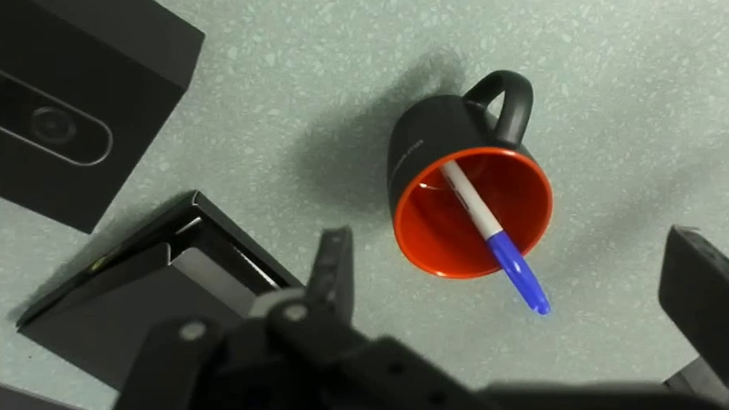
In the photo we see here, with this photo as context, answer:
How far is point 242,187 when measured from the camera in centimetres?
39.9

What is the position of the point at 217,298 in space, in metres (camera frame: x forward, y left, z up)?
(0.370, 0.090, -0.057)

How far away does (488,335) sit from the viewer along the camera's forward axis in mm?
514

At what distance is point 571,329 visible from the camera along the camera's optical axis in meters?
0.521

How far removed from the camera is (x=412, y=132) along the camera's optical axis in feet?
1.117

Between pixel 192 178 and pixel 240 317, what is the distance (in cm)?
9.6

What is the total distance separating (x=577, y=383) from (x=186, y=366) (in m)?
0.546

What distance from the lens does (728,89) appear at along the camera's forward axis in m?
0.390

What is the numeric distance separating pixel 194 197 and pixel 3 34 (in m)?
0.157

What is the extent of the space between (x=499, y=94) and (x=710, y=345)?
222 millimetres

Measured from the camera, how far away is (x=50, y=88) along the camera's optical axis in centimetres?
26.7

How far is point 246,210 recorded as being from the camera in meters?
0.411

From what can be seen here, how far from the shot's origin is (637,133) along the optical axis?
404 millimetres

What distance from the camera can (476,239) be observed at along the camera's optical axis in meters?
0.369

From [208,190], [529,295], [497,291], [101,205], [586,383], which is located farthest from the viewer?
[586,383]

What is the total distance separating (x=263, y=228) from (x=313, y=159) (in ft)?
0.220

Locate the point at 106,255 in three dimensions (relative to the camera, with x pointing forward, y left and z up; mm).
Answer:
(418, 178, -35)

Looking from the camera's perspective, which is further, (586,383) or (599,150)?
(586,383)

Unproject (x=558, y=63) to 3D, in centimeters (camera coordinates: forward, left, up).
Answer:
(36.8, -12.5, 9.1)

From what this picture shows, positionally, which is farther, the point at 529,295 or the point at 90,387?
the point at 90,387

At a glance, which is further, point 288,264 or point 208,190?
point 288,264

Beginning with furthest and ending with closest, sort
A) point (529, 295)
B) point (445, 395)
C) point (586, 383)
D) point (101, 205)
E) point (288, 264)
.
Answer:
point (586, 383)
point (288, 264)
point (529, 295)
point (101, 205)
point (445, 395)

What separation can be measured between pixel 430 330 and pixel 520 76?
0.854 feet
